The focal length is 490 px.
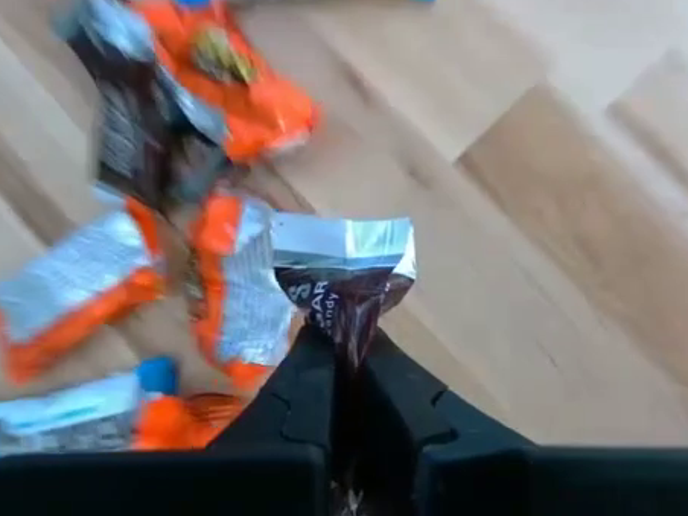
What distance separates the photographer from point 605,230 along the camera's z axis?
0.169 metres

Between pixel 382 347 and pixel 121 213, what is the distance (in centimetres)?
12.6

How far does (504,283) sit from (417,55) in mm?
83

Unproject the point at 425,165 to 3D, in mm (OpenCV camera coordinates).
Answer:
(28, -32, 174)

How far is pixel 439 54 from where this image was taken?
172mm

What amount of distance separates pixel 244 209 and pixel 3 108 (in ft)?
0.377

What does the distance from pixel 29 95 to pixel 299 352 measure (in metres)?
0.174

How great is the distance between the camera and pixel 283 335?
163 millimetres

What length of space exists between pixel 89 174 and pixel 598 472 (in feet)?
0.642

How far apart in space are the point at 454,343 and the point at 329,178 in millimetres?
72

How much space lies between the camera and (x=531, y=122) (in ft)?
0.558

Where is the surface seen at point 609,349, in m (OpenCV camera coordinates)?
(0.087, 0.030, 0.169)

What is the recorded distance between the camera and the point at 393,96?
174mm

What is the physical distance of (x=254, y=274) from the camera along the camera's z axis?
0.530ft

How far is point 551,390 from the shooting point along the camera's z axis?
171mm

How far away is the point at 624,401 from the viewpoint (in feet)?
0.555

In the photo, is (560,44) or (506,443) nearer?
(506,443)

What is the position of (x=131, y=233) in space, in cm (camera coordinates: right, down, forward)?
(-7.8, -0.9, 17.5)

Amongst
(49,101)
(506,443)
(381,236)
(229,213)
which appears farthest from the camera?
(49,101)

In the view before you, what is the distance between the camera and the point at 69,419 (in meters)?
0.175

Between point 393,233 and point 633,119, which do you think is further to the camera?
point 633,119

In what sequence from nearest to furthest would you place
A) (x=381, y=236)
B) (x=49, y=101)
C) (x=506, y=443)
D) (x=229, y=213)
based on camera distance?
(x=506, y=443) < (x=381, y=236) < (x=229, y=213) < (x=49, y=101)

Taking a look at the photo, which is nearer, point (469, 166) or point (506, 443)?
point (506, 443)
